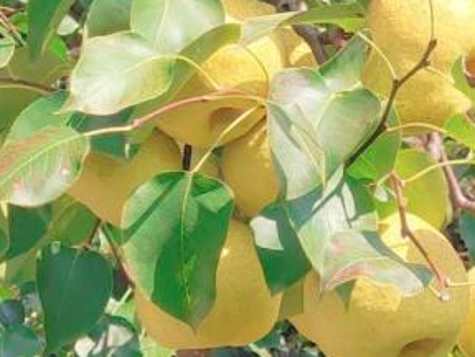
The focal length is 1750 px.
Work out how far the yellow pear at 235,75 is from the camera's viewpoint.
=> The depth is 806mm.
